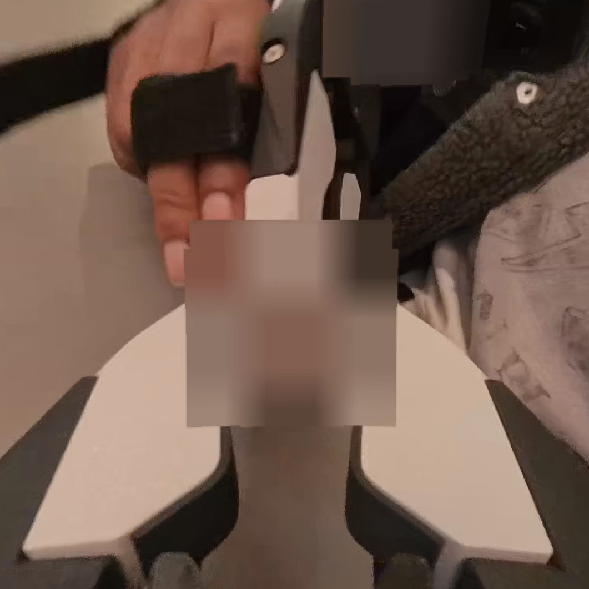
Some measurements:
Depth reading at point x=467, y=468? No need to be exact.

About 0.07 meters

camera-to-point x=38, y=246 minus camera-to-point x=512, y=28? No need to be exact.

About 0.04 meters

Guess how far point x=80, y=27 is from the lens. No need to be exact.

About 0.34 meters

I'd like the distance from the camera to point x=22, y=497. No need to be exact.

About 0.07 meters

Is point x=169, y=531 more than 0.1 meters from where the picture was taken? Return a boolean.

False

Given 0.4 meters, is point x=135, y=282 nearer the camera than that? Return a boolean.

True

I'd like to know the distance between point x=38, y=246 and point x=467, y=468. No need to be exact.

About 0.21 meters

